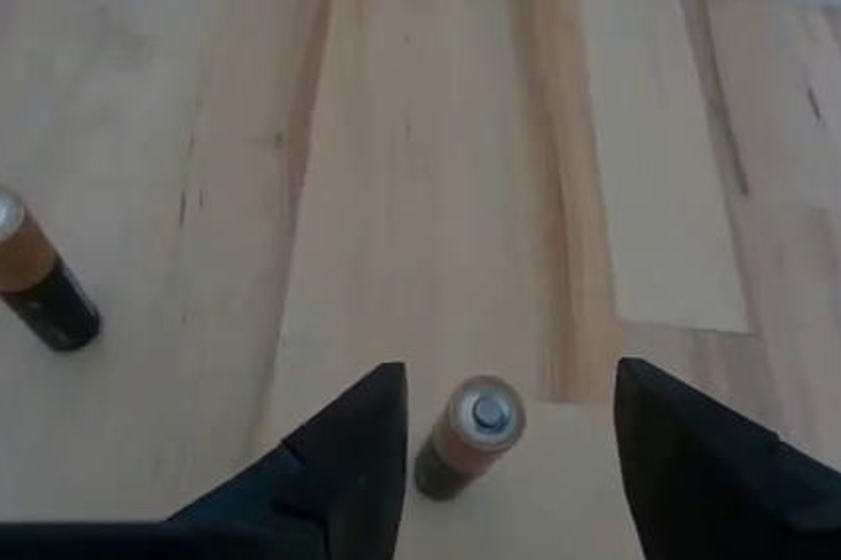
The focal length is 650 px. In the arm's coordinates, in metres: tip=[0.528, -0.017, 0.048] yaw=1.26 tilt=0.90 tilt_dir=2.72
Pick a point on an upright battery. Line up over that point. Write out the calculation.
Upright battery: at (468, 436)
Where the gripper would land: (493, 398)
Gap right in the picture ≈ -0.004 m
Gap up in the picture ≈ -0.007 m
Picture right, in the arm's axes = (cos(yaw), sin(yaw)) = (cos(1.26), sin(1.26)) = (0.306, 0.952)
Picture up, in the arm's axes = (-sin(yaw), cos(yaw)) = (-0.952, 0.306)
Move = gap right × picture right + gap up × picture up = -0.004 × (0.306, 0.952) + (-0.007) × (-0.952, 0.306) = (0.005, -0.006) m
Target = tip + move = (0.528, -0.017) + (0.005, -0.006) = (0.533, -0.023) m
Distance to move = √(0.005² + (-0.006)²) = 0.008 m
Lined up before the move (within 0.02 m)? 0.008 < 0.02, so yes
